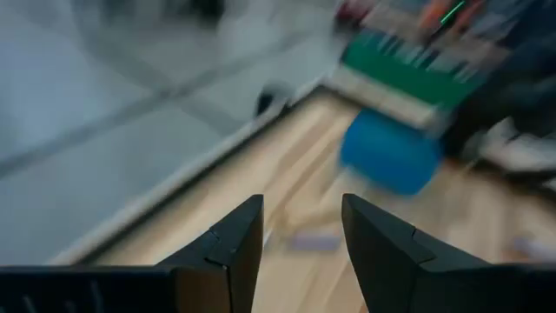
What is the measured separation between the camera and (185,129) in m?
2.00

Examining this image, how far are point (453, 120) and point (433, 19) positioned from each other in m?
1.31

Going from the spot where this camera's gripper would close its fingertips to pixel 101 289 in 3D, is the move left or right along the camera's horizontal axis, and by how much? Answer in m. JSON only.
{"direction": "left", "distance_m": 0.033}

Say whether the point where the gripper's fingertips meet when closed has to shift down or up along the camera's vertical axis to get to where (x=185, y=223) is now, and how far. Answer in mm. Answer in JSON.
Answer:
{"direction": "down", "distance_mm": 83}

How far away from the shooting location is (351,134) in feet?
1.93

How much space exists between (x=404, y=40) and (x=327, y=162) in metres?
1.29

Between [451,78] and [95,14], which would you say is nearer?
[451,78]

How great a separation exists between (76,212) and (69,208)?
51mm

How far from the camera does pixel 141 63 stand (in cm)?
256.6

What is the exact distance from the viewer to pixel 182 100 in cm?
225.5

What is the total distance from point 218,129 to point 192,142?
228mm

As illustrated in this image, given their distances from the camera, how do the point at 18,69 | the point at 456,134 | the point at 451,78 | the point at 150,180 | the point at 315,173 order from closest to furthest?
the point at 315,173
the point at 456,134
the point at 451,78
the point at 150,180
the point at 18,69

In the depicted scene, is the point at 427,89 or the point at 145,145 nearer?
the point at 427,89

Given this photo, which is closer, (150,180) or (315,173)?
(315,173)

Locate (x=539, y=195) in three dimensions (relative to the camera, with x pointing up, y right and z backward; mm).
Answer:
(-82, 587, -630)

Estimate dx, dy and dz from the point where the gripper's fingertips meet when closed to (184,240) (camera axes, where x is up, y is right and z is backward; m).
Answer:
(-0.103, -0.153, -0.311)

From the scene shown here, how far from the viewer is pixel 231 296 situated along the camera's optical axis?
0.06 meters

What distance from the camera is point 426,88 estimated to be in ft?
5.02

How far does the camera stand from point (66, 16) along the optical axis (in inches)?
116.02

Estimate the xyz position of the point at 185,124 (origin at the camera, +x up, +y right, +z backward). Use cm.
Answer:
(24.7, -68.5, -204.0)

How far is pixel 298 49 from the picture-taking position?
342.1 cm

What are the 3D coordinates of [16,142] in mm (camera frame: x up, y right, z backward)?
(98, -1556, -1647)

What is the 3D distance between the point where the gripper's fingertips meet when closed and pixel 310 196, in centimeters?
42.7

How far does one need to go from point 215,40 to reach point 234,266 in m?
3.54

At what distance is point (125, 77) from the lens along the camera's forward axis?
235.3 cm

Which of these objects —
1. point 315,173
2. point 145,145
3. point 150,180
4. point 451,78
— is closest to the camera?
point 315,173

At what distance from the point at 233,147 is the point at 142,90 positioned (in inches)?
79.84
